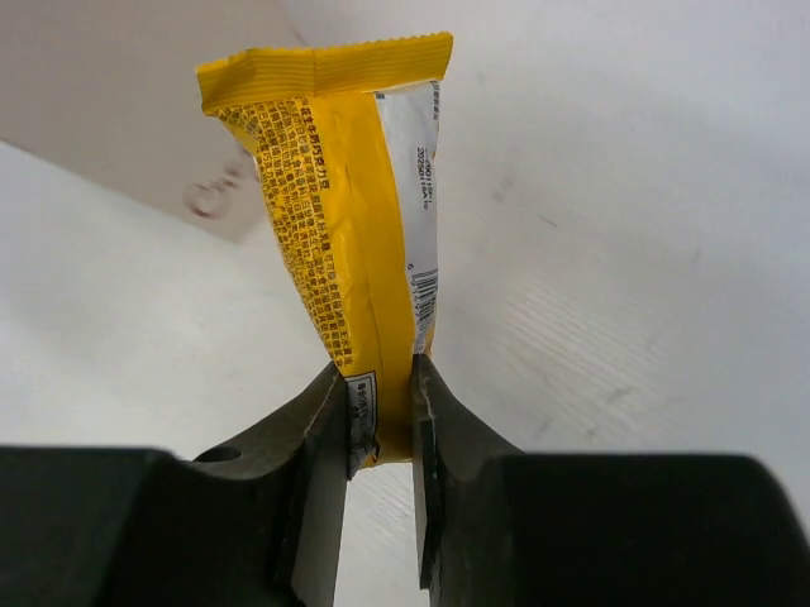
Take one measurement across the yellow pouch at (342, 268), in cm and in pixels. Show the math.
Actual span ≈ 10.1 cm
Endpoints: (323, 48), (359, 466)
Apparent span = √((359 - 323)² + (466 - 48)²) = 420 px
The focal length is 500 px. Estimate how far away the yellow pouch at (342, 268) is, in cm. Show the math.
Distance = focal length · actual span / apparent span = 500 · 10.1 / 420 = 12.0 cm
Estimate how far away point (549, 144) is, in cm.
27.2
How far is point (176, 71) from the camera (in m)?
0.201
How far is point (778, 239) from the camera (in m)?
0.238
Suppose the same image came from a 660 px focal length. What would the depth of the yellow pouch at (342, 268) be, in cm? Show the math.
Distance = focal length · actual span / apparent span = 660 · 10.1 / 420 = 15.9 cm
